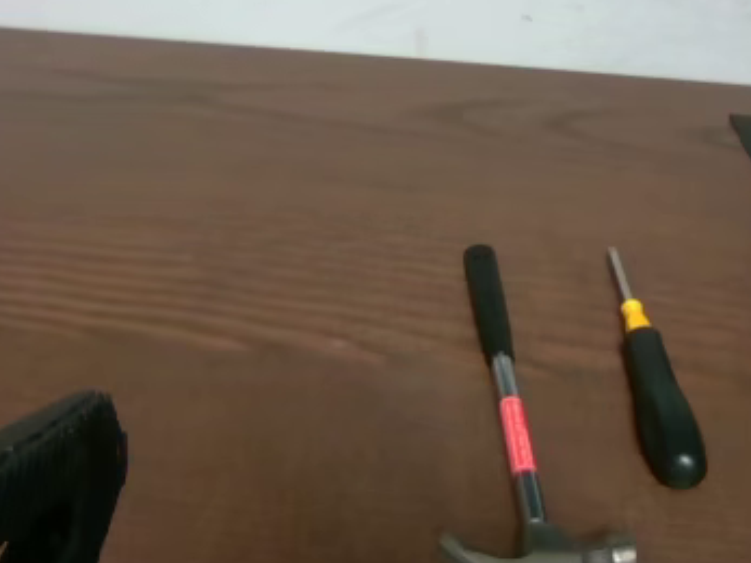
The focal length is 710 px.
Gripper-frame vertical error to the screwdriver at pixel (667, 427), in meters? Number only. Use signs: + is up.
-0.137
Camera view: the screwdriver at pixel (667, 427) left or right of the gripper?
right
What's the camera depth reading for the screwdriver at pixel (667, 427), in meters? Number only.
0.279
